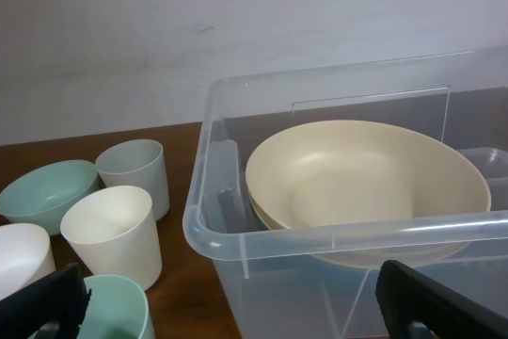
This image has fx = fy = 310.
Input: Tell me which way, left or right, the TCP should go for the cream bowl located at x=366, y=184.
Output: right
Input: In the picture from the camera on the wrist, what's the up/down difference between the green cup located at x=117, y=306 and the gripper's direction line? (in metres) A rough figure will do. Digits only. Positive means down.
Output: +0.13
Input: In the photo, does the green cup located at x=117, y=306 appear to the left of the hand? (Y/N)
Output: Y
